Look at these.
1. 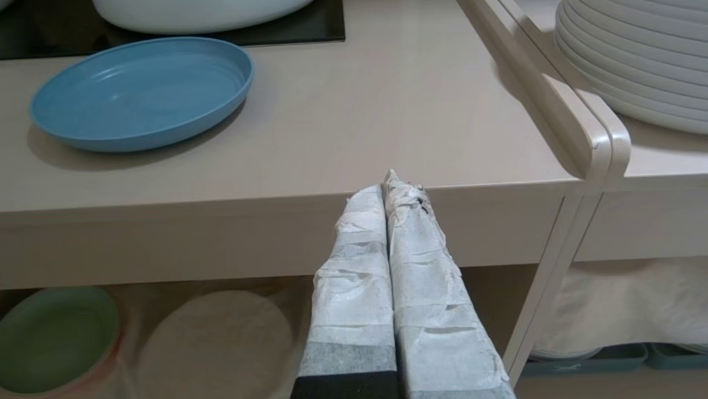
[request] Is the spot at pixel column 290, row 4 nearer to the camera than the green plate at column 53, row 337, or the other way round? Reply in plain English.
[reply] The spot at pixel column 290, row 4, by the look of it.
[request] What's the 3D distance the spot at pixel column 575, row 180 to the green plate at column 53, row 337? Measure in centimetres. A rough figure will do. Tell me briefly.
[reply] Approximately 76 cm.
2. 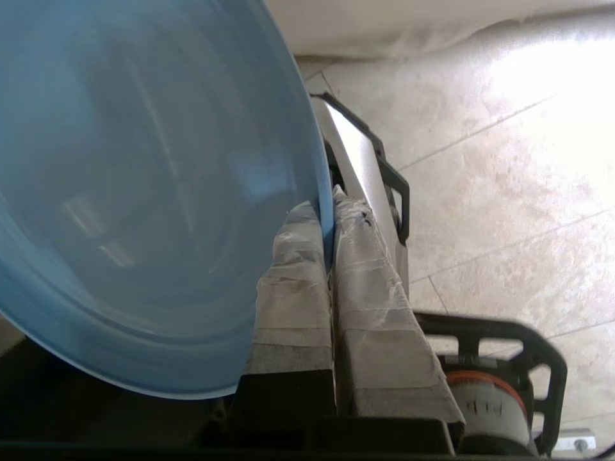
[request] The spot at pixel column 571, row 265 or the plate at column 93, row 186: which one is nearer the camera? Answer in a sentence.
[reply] That's the plate at column 93, row 186.
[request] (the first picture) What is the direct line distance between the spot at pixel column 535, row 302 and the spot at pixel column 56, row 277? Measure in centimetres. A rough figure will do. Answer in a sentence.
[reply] The distance is about 41 cm.
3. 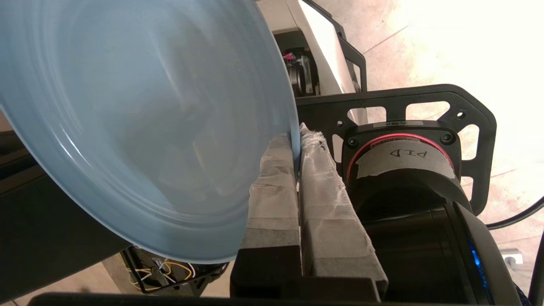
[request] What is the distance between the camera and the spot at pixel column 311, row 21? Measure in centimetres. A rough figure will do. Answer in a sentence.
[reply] That's 75 cm.
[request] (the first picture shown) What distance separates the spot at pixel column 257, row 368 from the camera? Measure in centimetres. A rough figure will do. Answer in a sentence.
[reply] Its depth is about 63 cm.
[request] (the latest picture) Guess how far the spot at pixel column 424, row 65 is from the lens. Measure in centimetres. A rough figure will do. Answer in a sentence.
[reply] The depth is 95 cm.
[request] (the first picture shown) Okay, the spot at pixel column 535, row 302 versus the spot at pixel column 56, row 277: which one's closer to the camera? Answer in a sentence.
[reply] The spot at pixel column 56, row 277 is closer to the camera.
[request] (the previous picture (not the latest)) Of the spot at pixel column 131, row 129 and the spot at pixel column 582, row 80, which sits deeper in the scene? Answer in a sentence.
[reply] The spot at pixel column 582, row 80 is further.
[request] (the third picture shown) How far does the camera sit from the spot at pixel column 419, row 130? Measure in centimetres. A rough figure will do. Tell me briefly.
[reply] Somewhere near 24 cm.
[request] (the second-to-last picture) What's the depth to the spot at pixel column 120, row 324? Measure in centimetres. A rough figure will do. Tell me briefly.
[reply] Roughly 19 cm.
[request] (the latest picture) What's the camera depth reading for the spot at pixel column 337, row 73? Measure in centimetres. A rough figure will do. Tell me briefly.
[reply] 79 cm or so.
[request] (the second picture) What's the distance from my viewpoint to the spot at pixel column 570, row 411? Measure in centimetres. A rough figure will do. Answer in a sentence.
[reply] It's roughly 135 cm from the lens.
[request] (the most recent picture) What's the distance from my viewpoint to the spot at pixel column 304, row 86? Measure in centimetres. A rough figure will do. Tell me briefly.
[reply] Estimated at 84 cm.
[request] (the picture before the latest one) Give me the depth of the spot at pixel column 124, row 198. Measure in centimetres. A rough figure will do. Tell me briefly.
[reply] Roughly 19 cm from the viewpoint.
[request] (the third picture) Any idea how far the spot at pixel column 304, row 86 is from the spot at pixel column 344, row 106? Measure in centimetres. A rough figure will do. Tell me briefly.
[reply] Roughly 60 cm in a straight line.
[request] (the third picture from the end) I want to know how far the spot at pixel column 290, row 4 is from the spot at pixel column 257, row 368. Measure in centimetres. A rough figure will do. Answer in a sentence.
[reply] The distance is about 48 cm.
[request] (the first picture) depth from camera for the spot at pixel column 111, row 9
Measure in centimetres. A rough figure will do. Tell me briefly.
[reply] About 51 cm from the camera.
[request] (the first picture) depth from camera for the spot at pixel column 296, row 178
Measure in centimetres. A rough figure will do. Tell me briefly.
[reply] 32 cm, roughly.
